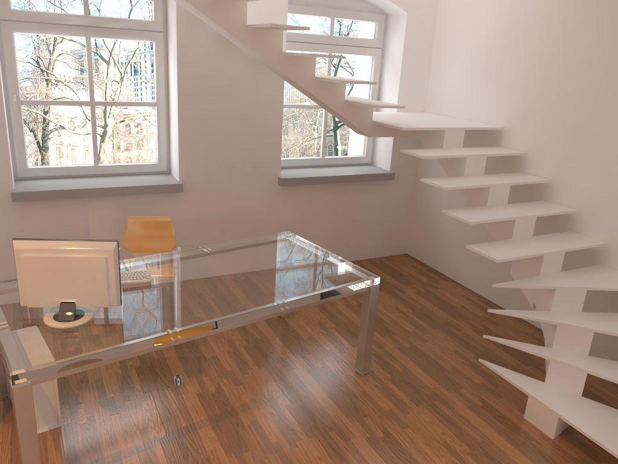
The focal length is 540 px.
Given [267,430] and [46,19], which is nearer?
[267,430]

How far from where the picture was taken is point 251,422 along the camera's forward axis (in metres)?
3.28

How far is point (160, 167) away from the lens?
501cm

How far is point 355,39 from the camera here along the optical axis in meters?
5.51

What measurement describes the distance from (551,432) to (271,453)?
1.73m

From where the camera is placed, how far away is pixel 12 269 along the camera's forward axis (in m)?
4.39

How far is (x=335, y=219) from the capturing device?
5.69 meters

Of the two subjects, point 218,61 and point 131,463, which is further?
point 218,61

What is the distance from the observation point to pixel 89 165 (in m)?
4.72

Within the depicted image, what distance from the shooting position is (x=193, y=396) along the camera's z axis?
3482 mm

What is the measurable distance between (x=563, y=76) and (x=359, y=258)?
275cm

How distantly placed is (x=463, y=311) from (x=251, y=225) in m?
2.16

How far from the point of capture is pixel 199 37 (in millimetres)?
4489

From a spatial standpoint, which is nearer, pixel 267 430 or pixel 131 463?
pixel 131 463

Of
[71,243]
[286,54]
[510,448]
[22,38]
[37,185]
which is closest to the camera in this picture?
[71,243]

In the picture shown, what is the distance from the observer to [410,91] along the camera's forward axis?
18.4 ft

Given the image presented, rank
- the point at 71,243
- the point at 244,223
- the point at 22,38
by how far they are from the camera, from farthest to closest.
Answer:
the point at 22,38, the point at 244,223, the point at 71,243

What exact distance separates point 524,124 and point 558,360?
2127 mm

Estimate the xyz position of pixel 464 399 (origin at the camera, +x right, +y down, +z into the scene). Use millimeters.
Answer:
(1055, 1136, 3632)

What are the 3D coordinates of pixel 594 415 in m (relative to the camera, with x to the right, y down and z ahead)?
(1.73, 1.11, 3.25)

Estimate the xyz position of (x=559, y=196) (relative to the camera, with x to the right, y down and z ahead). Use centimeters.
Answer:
(205, -29, 439)

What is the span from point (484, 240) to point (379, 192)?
125 centimetres

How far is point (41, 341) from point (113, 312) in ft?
1.34
